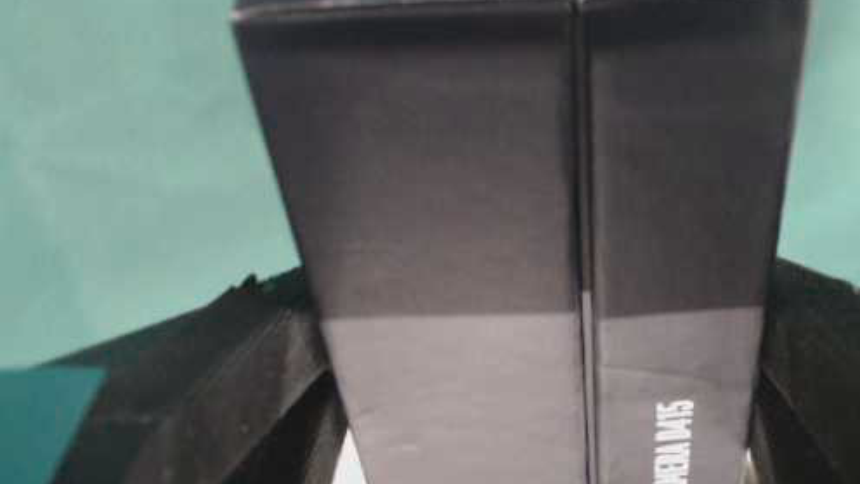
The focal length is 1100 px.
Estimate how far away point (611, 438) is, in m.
0.14
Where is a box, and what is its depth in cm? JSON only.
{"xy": [406, 18], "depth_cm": 10.0}
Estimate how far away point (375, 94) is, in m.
0.11
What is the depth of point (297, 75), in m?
0.10
